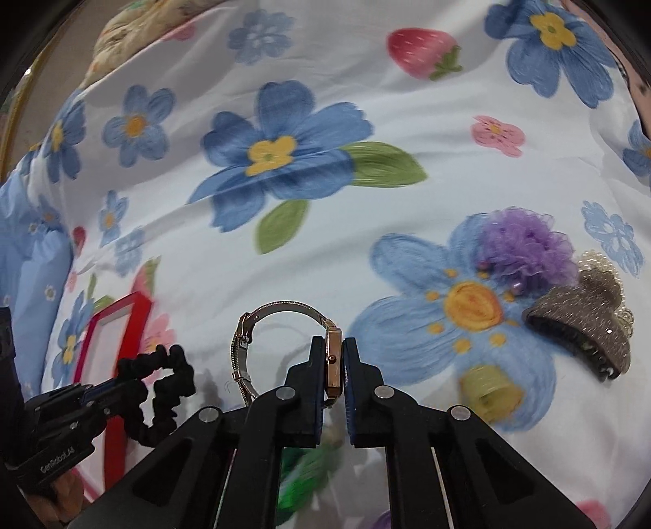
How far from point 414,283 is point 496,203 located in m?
0.12

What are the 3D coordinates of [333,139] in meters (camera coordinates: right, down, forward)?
(0.003, -0.181, 0.289)

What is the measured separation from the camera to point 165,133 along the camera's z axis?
1.024 feet

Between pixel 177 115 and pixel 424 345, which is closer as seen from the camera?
pixel 424 345

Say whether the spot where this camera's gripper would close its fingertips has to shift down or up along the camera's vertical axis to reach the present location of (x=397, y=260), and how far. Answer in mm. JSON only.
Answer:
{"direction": "up", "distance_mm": 51}

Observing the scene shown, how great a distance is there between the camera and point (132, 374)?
0.418 feet

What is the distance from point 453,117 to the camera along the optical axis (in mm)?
244

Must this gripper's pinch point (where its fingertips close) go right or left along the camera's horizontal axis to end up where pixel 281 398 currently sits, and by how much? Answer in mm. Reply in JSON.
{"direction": "left", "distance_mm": 17}

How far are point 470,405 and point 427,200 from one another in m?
0.17

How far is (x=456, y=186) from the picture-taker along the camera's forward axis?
0.21 metres

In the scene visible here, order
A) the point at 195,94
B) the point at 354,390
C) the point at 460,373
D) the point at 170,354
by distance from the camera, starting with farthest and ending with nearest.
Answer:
1. the point at 195,94
2. the point at 170,354
3. the point at 460,373
4. the point at 354,390

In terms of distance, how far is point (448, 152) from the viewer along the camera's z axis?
0.23 meters

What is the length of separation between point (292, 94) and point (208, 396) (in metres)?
0.40

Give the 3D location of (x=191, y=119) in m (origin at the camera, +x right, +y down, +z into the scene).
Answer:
(-0.231, -0.267, 0.307)

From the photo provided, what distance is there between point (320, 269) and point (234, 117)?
1.022 feet

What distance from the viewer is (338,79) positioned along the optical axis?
28.3 cm

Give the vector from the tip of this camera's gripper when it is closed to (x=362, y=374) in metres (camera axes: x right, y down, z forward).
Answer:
(0.011, 0.000, -0.038)

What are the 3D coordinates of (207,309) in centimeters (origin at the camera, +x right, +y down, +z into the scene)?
(-11.5, 2.8, 21.4)

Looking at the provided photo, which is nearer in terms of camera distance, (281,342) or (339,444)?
(339,444)

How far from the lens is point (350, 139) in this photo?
279 mm

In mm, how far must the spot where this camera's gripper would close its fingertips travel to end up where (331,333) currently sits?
17

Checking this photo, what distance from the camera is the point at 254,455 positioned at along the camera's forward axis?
0.165ft

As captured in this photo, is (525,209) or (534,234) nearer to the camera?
(534,234)

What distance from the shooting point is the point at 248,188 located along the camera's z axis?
0.28 m

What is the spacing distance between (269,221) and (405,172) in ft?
0.49

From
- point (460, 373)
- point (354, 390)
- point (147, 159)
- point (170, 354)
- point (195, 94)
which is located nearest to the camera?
point (354, 390)

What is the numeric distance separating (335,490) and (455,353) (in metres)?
0.11
